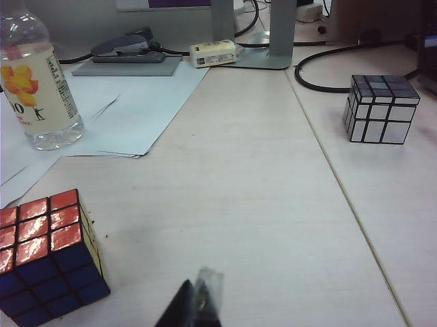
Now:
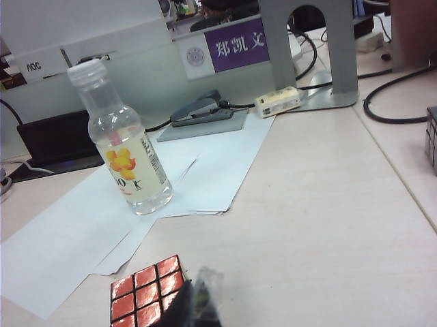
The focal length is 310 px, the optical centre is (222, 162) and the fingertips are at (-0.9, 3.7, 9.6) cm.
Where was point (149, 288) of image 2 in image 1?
[37, 222]
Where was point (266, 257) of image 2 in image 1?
[181, 203]
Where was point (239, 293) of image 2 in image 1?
[146, 236]
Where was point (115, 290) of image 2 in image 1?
out of view
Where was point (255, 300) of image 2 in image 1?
[163, 242]
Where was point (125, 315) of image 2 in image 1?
[2, 248]
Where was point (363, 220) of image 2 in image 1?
[280, 173]
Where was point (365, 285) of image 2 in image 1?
[274, 232]
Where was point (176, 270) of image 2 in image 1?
[73, 204]
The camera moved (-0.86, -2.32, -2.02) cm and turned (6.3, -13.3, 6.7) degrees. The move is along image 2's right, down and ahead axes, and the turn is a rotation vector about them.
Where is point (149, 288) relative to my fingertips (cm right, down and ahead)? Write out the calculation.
Match in image 1: (37, 222)
Lens distortion: small
With the camera's turn undone = (37, 222) rotated by (-6.3, 13.3, -6.7) degrees = (129, 266)
Parallax in y = 266 − 288 = -22 px
Pixels from centre = 266 − 162 = 104 px
Depth = (focal length × move down − pixels from centre × move ahead) / parallax = (310 × (-2.32) − 104 × (-2.02)) / (-22) = (-719.2 − (-210.08)) / (-22) = -509.12 / (-22) = 23.1 cm
Right of the camera = (x − centre x) × depth / focal length = (149 − 222) × 23.1 / 310 = -5.4 cm
Down from the camera = (y − centre y) × depth / focal length = (288 − 162) × 23.1 / 310 = 9.4 cm
Offset = (right, down, depth) − fingertips = (-5.4, 9.4, 23.1) − (-0.9, 3.7, 9.6) = (-4.5, 5.7, 13.5) cm
Is that point where the fingertips would close? no
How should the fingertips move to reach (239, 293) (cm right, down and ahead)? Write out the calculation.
Match in image 1: (146, 236)
Lens distortion: small
With the camera's turn undone = (146, 236) rotated by (-6.3, 13.3, -6.7) degrees = (229, 275)
Parallax in y = 275 − 293 = -18 px
Pixels from centre = 275 − 162 = 113 px
Depth = (focal length × move down − pixels from centre × move ahead) / parallax = (310 × (-2.32) − 113 × (-2.02)) / (-18) = (-719.2 − (-228.26)) / (-18) = -490.94 / (-18) = 27.3 cm
Right of the camera = (x − centre x) × depth / focal length = (239 − 222) × 27.3 / 310 = 1.5 cm
Down from the camera = (y − centre y) × depth / focal length = (293 − 162) × 27.3 / 310 = 11.5 cm
Offset = (right, down, depth) − fingertips = (1.5, 11.5, 27.3) − (-0.9, 3.7, 9.6) = (2.4, 7.8, 17.7) cm
Is that point where the fingertips would close? no
